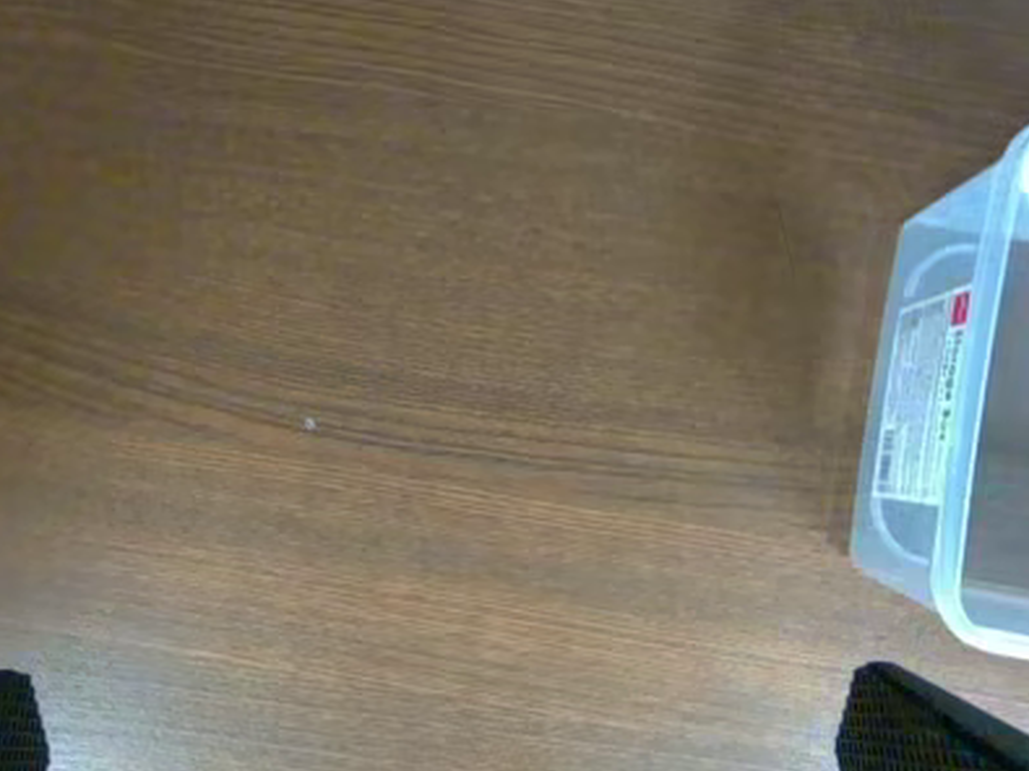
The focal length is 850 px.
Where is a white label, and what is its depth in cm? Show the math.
Location: (918, 415)
Endpoints: (907, 502), (936, 298)
Span in the image = √((936 − 907)² + (502 − 298)²) = 206 px
Real span ≈ 7.9 cm
Distance from the camera = focal length × real span ÷ span in the image = 850 × 7.9 ÷ 206 = 32.6 cm
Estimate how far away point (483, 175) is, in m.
0.394
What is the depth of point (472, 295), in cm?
39.3
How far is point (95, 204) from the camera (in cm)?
40.0
